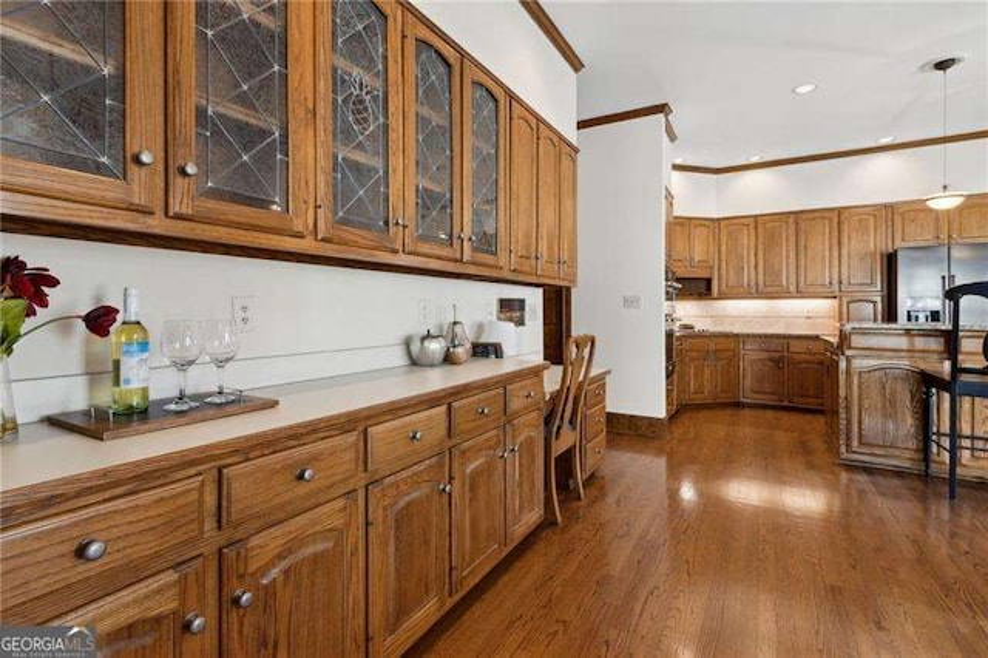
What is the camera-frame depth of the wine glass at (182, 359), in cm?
124.5
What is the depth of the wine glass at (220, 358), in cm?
133.0
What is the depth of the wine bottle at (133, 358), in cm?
115.3
